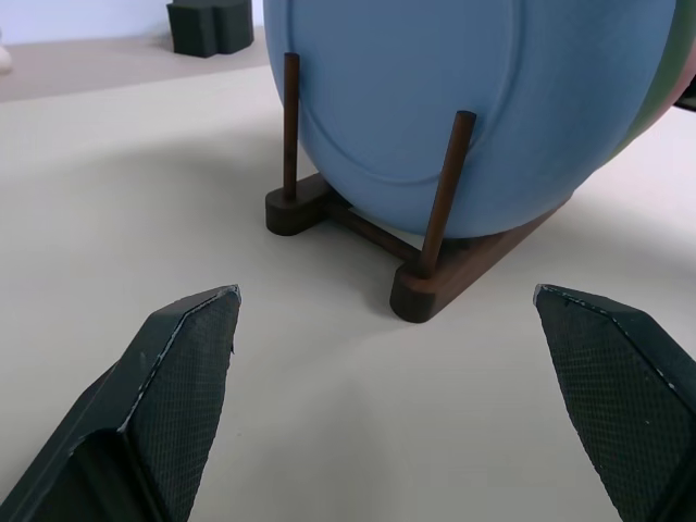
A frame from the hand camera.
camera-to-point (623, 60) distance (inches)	5.5
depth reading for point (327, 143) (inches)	8.7
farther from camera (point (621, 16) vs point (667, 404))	point (621, 16)
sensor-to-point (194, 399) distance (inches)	2.9
